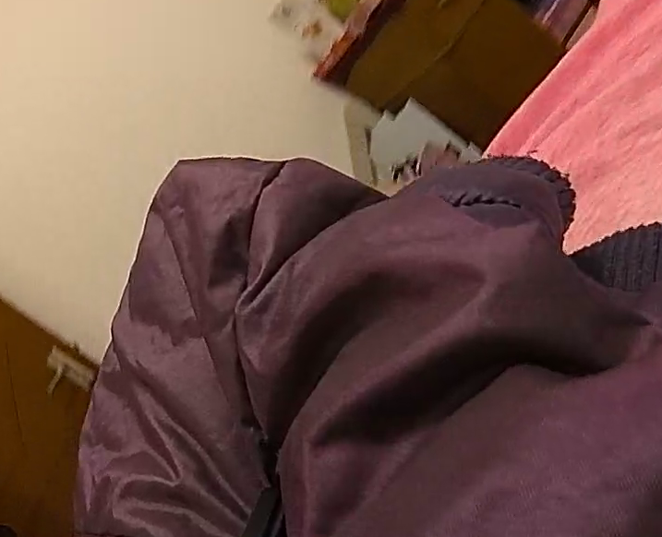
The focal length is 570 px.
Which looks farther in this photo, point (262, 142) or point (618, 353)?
point (262, 142)

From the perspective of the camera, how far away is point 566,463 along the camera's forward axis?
0.067 m

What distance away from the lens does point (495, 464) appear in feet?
0.229

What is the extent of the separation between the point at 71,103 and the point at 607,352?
1886 millimetres

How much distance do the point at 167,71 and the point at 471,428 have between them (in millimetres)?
1861

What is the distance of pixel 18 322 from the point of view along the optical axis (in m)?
1.537

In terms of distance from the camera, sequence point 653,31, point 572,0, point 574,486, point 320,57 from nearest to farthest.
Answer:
point 574,486 → point 653,31 → point 572,0 → point 320,57

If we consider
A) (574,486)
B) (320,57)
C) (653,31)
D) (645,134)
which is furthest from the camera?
(320,57)

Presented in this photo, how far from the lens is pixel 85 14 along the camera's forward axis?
5.474ft

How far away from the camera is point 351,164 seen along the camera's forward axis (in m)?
1.849

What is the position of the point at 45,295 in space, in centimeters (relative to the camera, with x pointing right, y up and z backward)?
(-88.8, -5.5, -161.6)

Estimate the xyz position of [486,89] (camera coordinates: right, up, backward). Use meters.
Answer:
(0.383, 0.470, -1.376)

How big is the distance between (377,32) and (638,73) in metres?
1.201

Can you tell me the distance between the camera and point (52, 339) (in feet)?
5.156

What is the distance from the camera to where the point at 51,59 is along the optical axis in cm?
164.0

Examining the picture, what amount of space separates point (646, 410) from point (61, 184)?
1828 millimetres

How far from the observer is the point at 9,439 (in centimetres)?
142.0

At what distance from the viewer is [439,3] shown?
4.403 ft

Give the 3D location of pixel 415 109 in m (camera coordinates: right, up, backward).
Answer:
(0.239, 0.477, -1.638)

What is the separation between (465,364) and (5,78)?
199.7cm

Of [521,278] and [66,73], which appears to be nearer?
[521,278]

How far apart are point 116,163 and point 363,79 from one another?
79.1 cm

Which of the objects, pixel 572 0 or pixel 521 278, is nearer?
pixel 521 278
